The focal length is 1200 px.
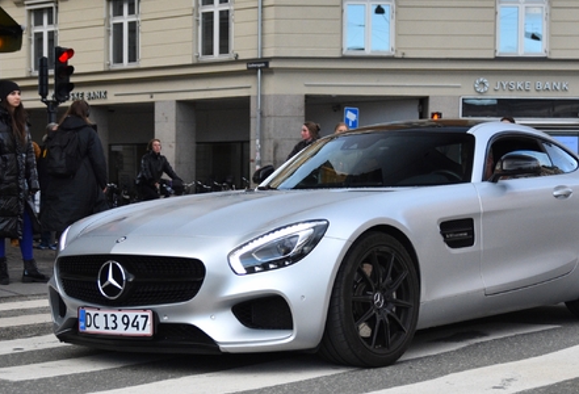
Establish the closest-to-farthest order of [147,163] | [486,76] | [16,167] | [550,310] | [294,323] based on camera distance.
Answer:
1. [294,323]
2. [550,310]
3. [16,167]
4. [147,163]
5. [486,76]

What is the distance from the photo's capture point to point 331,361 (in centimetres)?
600

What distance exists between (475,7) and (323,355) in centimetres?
2442

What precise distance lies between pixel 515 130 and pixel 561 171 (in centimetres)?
47

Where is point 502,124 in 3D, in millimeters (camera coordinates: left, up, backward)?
(-1369, 468, -7724)

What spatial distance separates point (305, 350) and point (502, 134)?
7.72 feet

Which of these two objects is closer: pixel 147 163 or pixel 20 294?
pixel 20 294

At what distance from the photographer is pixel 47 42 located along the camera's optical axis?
34513 mm

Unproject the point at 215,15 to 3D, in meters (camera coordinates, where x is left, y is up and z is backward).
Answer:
(1.89, 4.68, -30.89)

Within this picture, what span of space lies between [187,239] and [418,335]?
1.99 meters

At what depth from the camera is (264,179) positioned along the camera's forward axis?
8.12 m

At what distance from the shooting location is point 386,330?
6.07 metres

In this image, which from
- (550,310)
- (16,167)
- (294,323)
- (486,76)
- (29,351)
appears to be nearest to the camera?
(294,323)

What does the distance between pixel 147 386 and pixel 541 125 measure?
25.1 meters

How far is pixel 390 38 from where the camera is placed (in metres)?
29.4

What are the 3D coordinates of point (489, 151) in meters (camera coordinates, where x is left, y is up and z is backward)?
(-1.21, 0.28, -7.30)

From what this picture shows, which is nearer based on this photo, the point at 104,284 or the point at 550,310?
the point at 104,284

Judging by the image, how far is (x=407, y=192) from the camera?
21.4 ft

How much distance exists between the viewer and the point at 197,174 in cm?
3275

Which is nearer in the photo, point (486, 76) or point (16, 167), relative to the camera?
point (16, 167)

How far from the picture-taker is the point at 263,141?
97.3 feet

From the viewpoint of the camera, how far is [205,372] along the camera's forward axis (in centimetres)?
590

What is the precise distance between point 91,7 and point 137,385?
95.0ft
